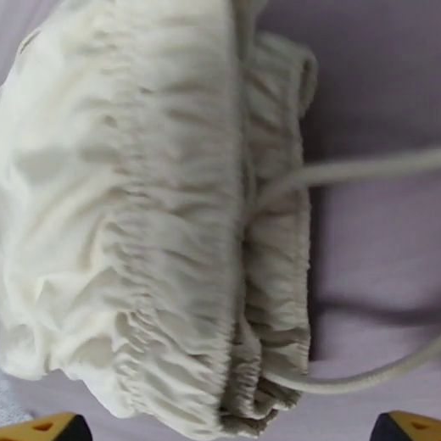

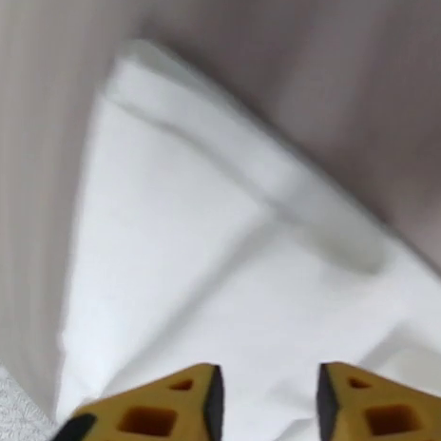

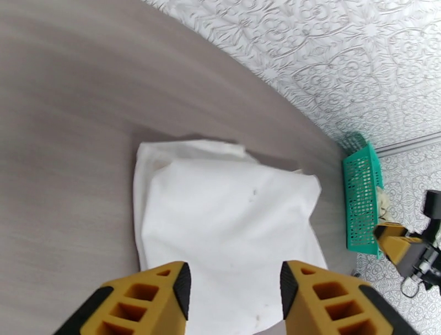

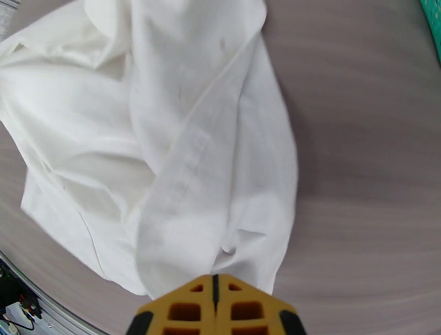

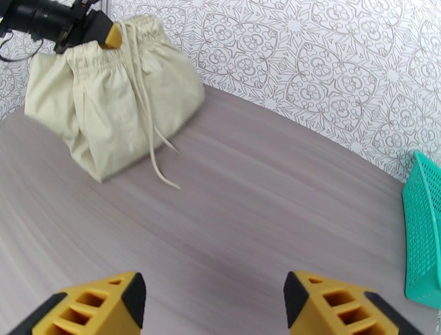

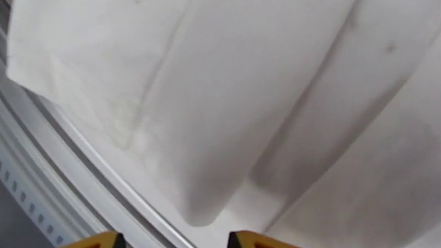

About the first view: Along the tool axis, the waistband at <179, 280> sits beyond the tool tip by 31 mm.
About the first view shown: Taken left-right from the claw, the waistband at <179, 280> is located 19 mm left.
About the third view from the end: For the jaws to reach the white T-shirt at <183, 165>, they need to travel 29 mm left, 13 mm up and 89 mm forward.
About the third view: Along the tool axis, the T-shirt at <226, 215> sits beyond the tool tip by 129 mm.
